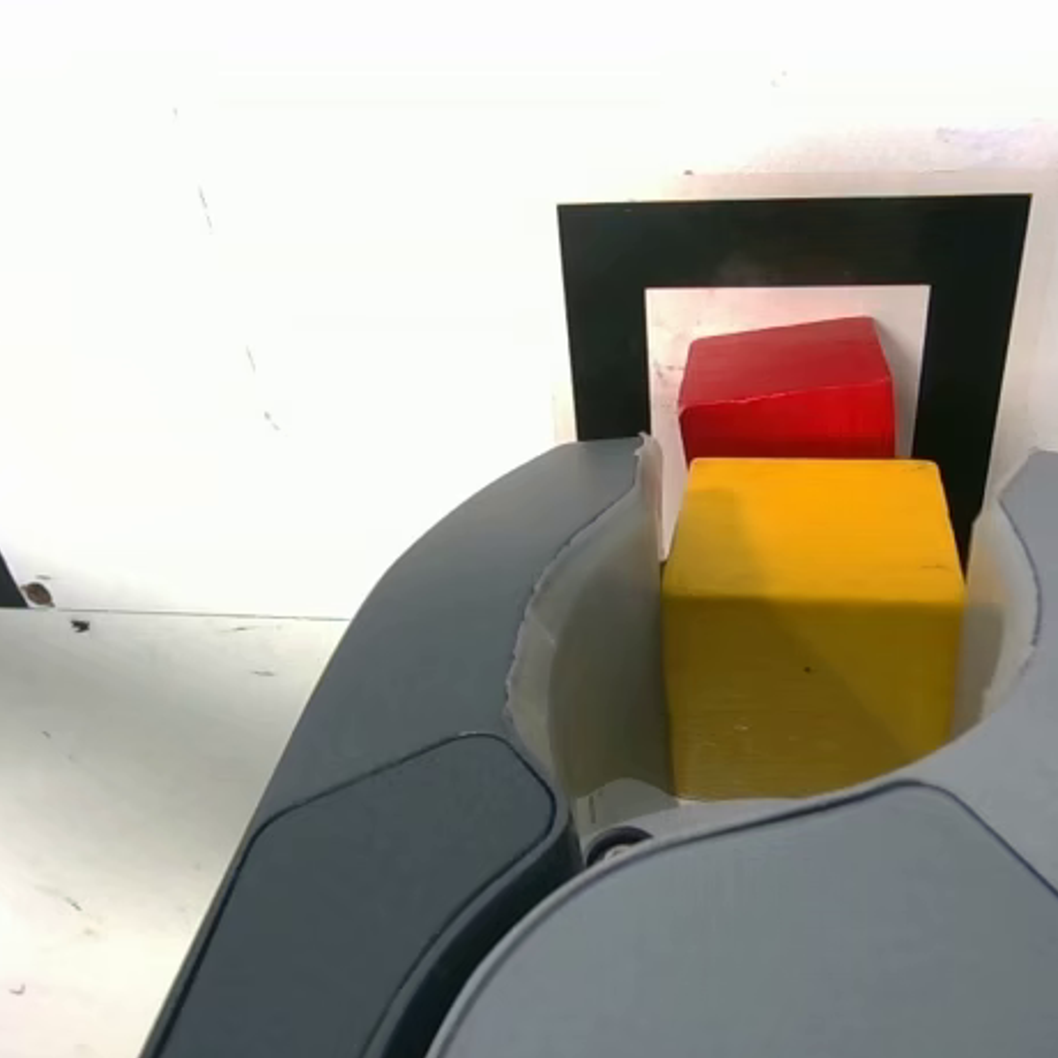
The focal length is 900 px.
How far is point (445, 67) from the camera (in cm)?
18.0
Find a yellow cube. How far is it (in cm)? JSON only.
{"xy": [764, 668], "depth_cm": 12.5}
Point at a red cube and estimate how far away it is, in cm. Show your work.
Position in the image: (806, 392)
Opposite edges: (680, 393), (890, 386)
Size in the image = √((890 − 680)² + (393 − 386)²) = 210 px
Physical size ≈ 3.9 cm
Distance = focal length × physical size / size in the image = 900 × 3.9 / 210 = 16.7 cm
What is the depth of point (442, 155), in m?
0.188
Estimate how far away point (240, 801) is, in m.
0.298
